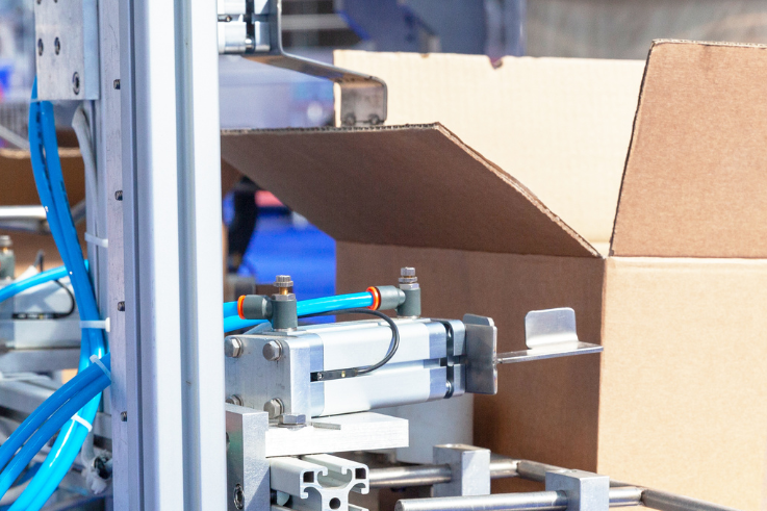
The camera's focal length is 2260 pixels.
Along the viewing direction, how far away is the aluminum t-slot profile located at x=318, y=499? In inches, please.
Around 38.4in
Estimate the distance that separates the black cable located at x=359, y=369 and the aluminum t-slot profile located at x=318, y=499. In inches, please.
Around 3.5in
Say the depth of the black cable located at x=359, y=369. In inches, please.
Around 41.1in
